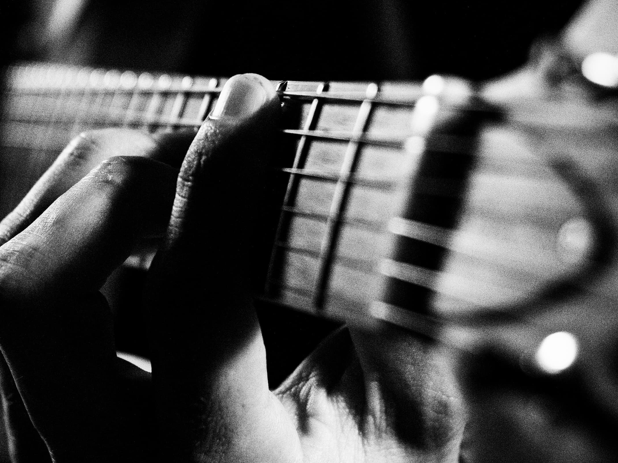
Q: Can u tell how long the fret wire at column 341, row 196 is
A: 4.3 centimetres
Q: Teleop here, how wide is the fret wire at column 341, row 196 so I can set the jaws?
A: 0.3 centimetres
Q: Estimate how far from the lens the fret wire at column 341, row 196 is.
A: 27.6 centimetres
